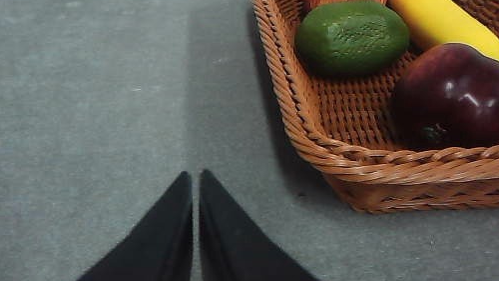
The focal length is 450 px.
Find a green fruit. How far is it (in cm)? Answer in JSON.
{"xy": [353, 37], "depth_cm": 31.6}
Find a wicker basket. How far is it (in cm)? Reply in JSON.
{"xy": [340, 129], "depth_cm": 29.9}
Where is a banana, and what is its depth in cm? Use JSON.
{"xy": [435, 20], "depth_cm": 34.2}
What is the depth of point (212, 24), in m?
0.47
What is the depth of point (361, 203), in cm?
24.2
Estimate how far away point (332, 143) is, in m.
0.21
